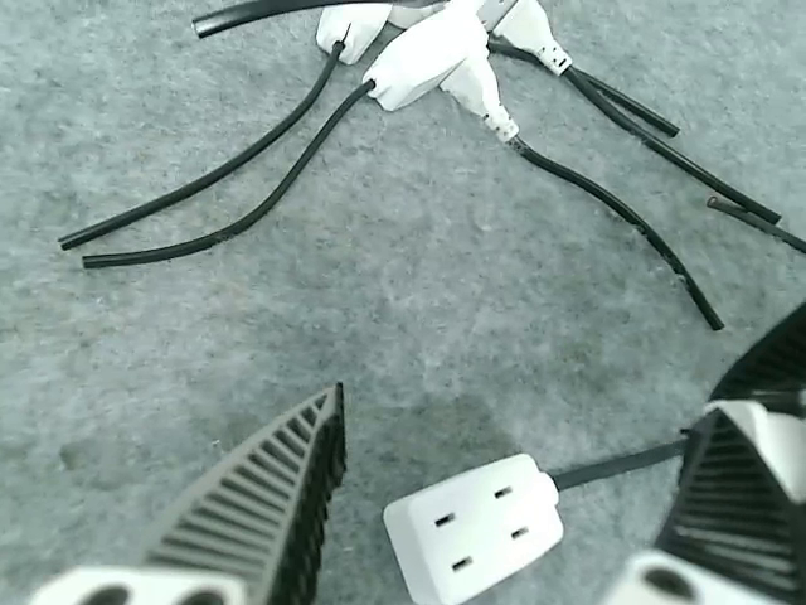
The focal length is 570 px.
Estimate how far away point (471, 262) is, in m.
0.22
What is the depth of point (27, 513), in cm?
14.8
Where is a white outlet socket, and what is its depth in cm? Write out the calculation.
Location: (474, 528)
Opposite edges: (399, 564), (558, 497)
Span in pixels = sqrt((558 - 399)**2 + (564 - 497)**2) = 173 px
Actual span ~ 5.2 cm
Distance = focal length * actual span / span in pixels = 570 * 5.2 / 173 = 17.1 cm
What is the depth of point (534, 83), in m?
0.28
